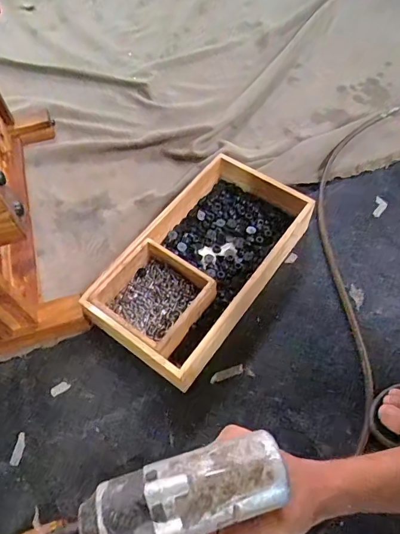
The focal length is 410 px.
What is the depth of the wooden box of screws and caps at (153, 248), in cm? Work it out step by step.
Opposite edges: (262, 173), (129, 351)
True span ≈ 36.1 cm
Span in the image = √((262 - 129)² + (351 - 173)²) = 222 px
Distance from the camera = focal length × true span / span in the image = 410 × 36.1 / 222 = 66.7 cm
